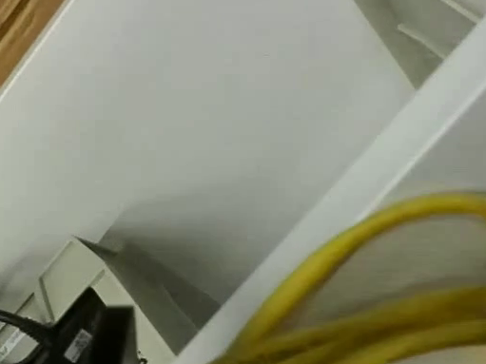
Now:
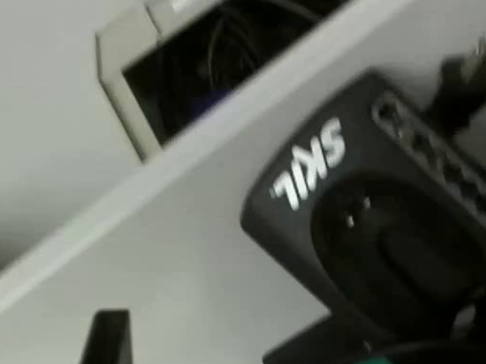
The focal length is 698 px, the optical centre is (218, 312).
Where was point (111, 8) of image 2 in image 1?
out of view
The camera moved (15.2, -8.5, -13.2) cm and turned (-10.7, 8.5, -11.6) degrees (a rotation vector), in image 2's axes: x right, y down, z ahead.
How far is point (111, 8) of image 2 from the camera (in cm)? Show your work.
Match in image 1: out of view, so can't triangulate
Estimated depth ≈ 53.6 cm
